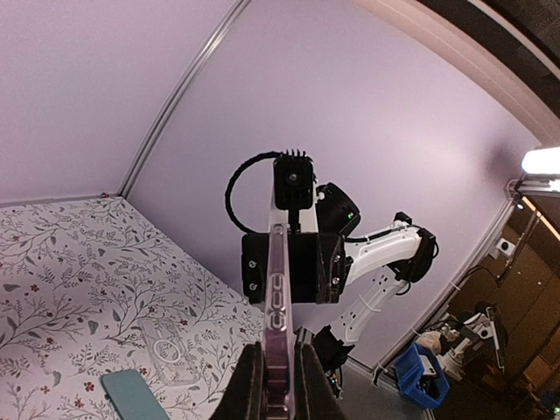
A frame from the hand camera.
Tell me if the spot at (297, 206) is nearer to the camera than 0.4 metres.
Yes
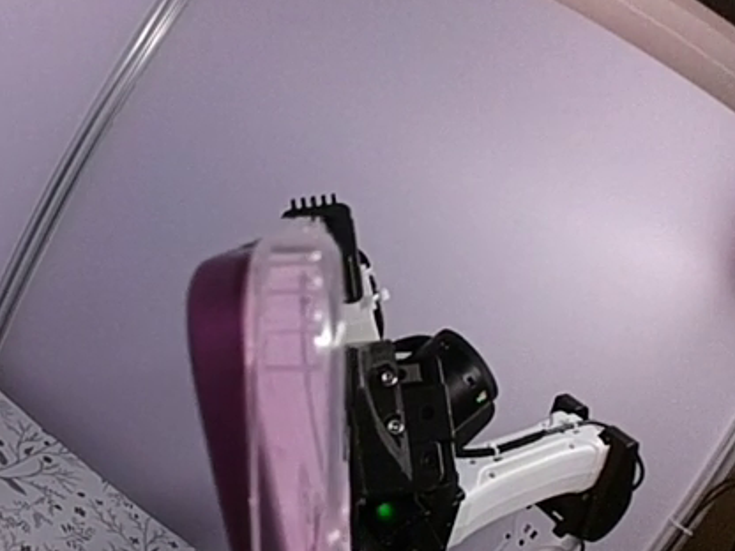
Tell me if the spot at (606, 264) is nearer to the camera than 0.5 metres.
No
